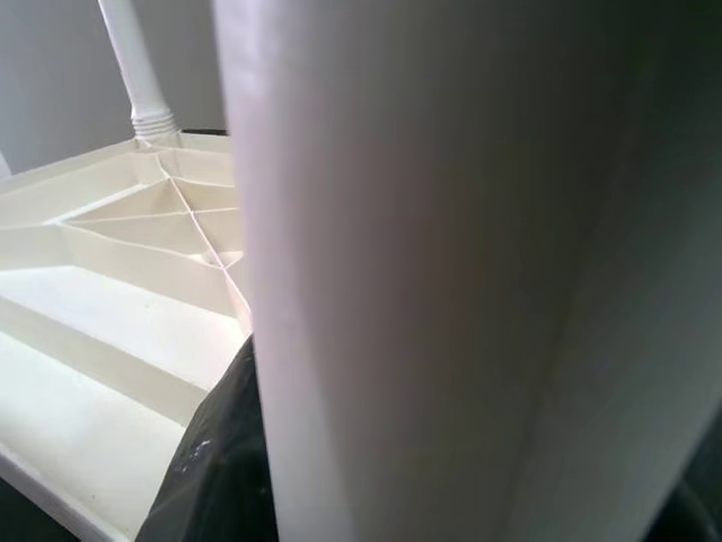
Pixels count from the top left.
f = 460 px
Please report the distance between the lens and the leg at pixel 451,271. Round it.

around 5 centimeters

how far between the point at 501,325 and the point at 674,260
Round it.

around 2 centimeters

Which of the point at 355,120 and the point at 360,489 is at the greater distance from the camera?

the point at 360,489

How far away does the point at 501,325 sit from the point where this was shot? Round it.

around 5 centimeters

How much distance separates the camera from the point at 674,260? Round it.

around 5 centimeters

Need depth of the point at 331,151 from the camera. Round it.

around 4 centimeters

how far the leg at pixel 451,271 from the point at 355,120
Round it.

around 2 centimeters

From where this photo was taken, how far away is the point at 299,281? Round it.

around 5 centimeters

